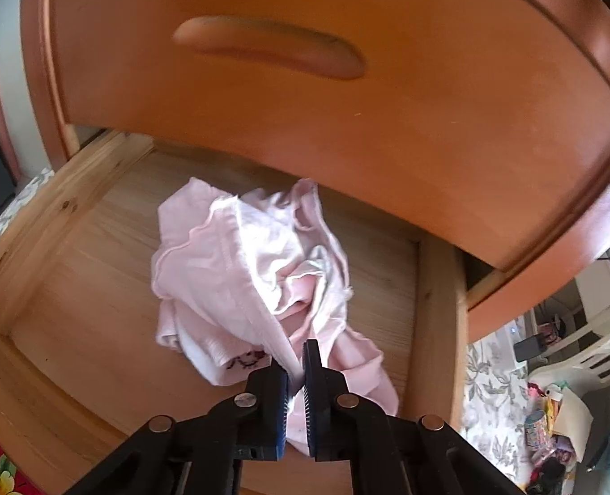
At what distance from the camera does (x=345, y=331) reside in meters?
0.18

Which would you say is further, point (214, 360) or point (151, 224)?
point (151, 224)

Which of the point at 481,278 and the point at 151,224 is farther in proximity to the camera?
the point at 151,224

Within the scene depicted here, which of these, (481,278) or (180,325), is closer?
(180,325)

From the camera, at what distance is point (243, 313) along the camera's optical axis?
0.337 ft

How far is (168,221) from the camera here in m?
0.13

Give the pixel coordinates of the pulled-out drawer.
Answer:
(41,244)

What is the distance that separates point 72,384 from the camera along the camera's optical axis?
0.13 metres

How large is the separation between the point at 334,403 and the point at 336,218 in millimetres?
234

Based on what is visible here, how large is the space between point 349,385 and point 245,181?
226mm

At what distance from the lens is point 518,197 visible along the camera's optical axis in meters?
0.12

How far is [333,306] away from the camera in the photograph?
0.541ft

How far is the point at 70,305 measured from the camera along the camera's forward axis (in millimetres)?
164

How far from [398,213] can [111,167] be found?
0.914 feet

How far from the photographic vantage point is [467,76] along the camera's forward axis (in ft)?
0.28

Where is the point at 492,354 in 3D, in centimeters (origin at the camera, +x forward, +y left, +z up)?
(43.2, -38.5, -20.5)

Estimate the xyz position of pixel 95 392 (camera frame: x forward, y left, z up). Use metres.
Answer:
(0.135, 0.153, -0.102)

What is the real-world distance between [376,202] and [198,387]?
170mm
